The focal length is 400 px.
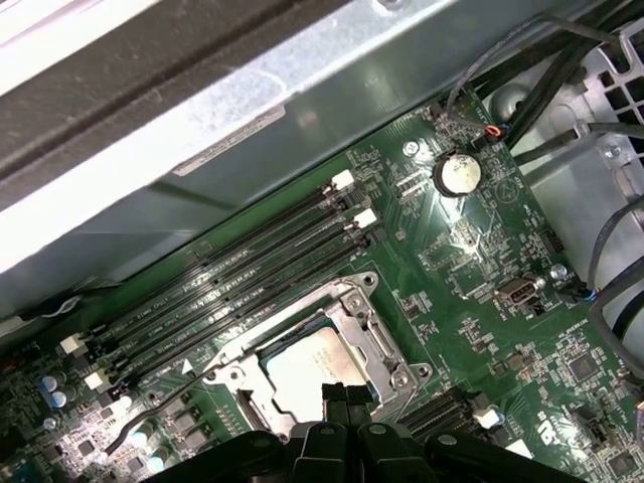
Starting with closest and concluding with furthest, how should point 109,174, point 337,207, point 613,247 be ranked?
1. point 109,174
2. point 337,207
3. point 613,247

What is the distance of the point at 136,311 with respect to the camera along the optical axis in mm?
199

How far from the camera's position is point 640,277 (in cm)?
16.0

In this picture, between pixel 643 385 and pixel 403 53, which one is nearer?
pixel 403 53

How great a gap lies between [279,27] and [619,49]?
21.3cm

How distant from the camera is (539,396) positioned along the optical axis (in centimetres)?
21.0

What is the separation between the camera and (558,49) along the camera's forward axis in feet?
0.70

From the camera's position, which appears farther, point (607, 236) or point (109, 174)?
point (607, 236)

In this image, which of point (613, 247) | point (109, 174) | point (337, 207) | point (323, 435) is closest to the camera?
point (109, 174)

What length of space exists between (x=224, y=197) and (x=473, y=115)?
0.13m

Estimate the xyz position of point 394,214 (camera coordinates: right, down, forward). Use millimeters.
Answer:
(37, -16, 203)

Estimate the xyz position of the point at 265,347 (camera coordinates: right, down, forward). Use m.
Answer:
(-0.028, 0.051, 0.199)

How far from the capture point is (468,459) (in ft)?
0.31

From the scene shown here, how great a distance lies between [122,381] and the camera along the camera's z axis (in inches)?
7.50

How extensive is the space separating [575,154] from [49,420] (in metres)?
0.31

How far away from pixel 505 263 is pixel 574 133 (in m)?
0.08

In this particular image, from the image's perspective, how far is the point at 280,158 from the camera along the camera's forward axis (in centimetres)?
15.0

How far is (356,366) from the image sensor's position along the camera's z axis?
0.20 m

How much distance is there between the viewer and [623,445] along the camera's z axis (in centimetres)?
21.3

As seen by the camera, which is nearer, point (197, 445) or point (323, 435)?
point (323, 435)

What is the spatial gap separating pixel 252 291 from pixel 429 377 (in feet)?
0.33

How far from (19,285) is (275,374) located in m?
0.12

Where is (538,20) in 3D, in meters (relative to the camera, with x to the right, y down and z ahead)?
(0.090, -0.093, 0.162)
